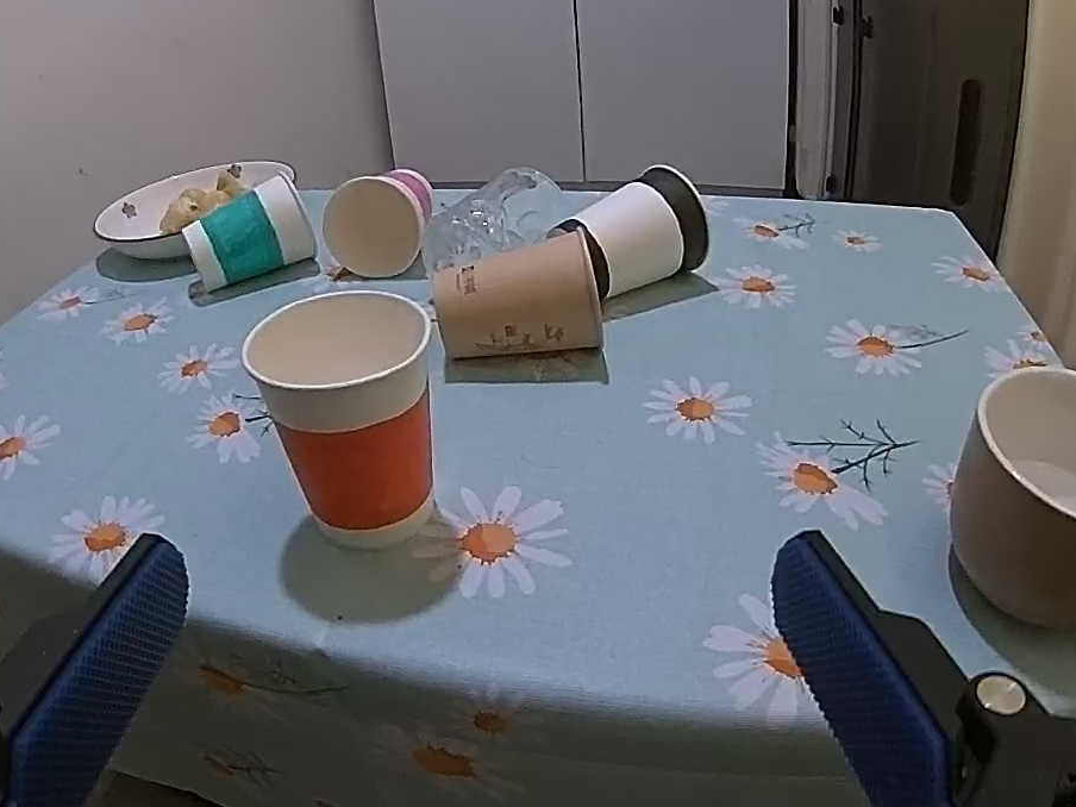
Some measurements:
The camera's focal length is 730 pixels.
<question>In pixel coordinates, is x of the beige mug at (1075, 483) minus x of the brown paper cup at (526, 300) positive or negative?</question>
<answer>positive</answer>
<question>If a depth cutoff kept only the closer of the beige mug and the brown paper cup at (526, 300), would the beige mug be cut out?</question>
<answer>no</answer>
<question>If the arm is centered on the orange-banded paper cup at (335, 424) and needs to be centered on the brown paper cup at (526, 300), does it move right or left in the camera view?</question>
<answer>right</answer>
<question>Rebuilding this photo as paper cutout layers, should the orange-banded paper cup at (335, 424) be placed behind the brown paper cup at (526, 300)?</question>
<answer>no</answer>
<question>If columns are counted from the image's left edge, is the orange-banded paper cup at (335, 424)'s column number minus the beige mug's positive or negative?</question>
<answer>negative</answer>
